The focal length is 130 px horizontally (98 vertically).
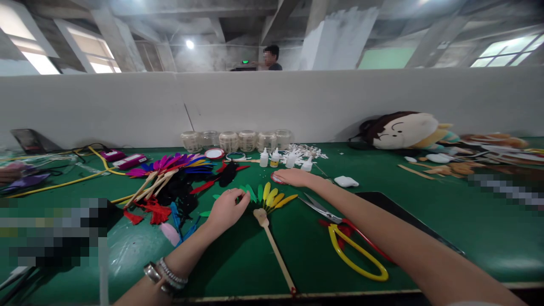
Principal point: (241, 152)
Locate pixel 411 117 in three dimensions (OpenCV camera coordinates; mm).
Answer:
(652, -180, 513)

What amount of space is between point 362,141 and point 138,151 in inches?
44.36

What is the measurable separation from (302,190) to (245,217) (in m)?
0.191

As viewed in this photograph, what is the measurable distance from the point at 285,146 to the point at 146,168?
58.9 cm

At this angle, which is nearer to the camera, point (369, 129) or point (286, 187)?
point (286, 187)

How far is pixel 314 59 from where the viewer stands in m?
1.506

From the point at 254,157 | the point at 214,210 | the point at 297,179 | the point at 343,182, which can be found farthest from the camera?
the point at 254,157

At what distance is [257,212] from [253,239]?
6.8 cm

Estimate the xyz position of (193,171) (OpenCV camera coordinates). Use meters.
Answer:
(-0.166, 0.084, 0.465)

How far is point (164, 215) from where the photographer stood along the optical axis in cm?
31.6

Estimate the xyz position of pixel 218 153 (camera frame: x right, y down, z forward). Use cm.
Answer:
(-9.7, 0.3, 56.1)

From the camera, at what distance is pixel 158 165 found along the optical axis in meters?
0.489

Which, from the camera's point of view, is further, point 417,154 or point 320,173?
point 417,154

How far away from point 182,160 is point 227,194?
288 millimetres

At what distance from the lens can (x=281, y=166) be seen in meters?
0.504

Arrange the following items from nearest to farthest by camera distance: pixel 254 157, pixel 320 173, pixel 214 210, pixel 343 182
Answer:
pixel 214 210 → pixel 343 182 → pixel 320 173 → pixel 254 157

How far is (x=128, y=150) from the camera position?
69.2 centimetres

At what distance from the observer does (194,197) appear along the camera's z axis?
36.6 cm

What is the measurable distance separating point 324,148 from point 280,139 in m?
0.220

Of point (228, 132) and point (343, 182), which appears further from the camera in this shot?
point (228, 132)

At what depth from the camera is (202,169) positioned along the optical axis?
478 mm

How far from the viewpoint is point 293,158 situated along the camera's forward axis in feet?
1.572

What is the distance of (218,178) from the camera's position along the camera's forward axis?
43.6 centimetres
